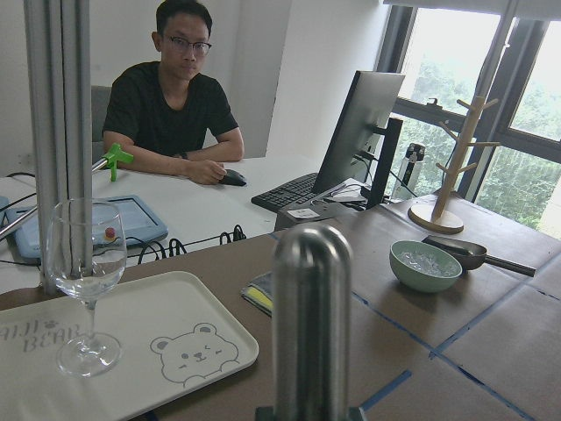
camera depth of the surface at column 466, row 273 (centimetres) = 95.8
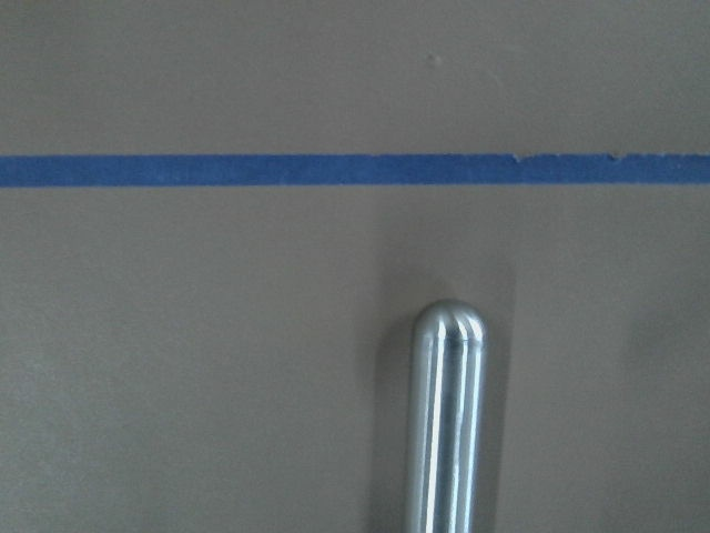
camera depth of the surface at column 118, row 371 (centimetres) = 18.1
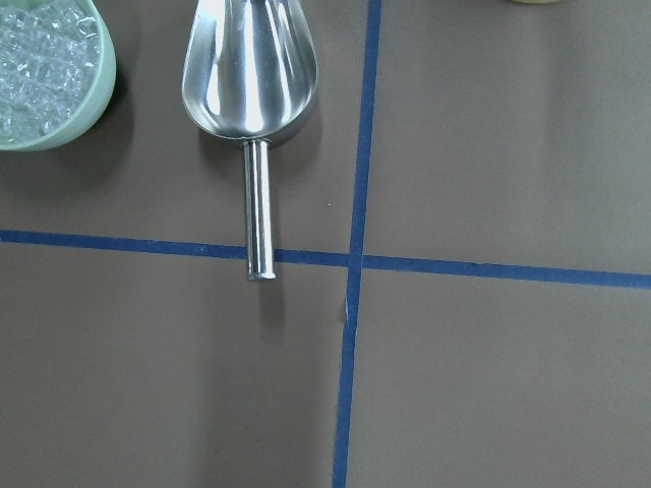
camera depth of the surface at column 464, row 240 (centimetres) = 34.8
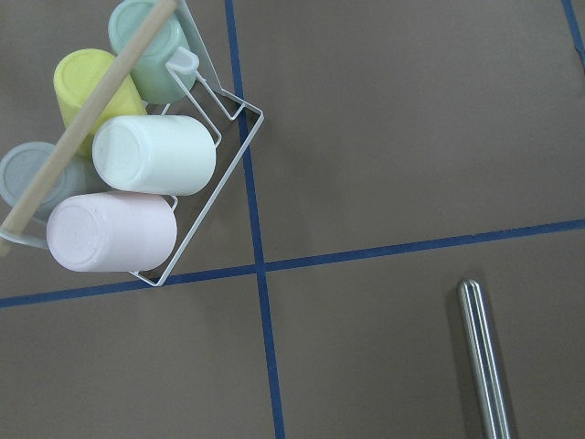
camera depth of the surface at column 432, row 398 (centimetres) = 43.6
